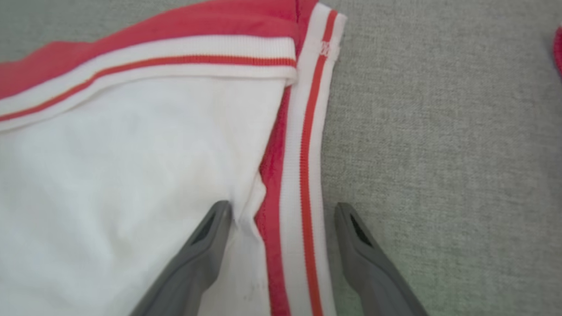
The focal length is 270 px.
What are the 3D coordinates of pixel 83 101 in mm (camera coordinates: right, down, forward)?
(-91, -26, 123)

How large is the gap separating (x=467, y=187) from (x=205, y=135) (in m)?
0.111

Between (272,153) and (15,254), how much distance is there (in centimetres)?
11.3

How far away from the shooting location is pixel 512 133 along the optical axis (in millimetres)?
114

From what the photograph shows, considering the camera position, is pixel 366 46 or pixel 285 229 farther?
pixel 366 46

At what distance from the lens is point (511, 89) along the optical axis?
0.399 ft

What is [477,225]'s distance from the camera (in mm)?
102

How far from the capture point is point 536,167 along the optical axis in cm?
10.8

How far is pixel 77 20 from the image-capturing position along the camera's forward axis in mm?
163

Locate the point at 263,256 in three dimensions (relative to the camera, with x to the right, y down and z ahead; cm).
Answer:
(-0.6, 3.6, 9.6)

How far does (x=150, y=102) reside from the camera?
0.387ft

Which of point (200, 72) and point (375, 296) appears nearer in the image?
point (375, 296)

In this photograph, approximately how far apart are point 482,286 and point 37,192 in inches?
7.29

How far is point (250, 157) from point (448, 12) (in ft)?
0.439

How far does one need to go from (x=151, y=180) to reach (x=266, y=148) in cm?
4.9

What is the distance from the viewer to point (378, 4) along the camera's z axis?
14.9 centimetres

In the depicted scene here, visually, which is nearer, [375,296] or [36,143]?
[375,296]

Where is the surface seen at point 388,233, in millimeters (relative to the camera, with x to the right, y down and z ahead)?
(42, 30, 103)

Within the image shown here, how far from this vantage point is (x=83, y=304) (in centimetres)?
9.5

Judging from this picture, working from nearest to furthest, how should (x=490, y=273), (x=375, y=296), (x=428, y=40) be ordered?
(x=375, y=296), (x=490, y=273), (x=428, y=40)

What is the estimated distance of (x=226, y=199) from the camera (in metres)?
0.105

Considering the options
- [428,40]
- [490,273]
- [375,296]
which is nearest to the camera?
[375,296]

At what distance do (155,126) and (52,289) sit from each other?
0.075 m
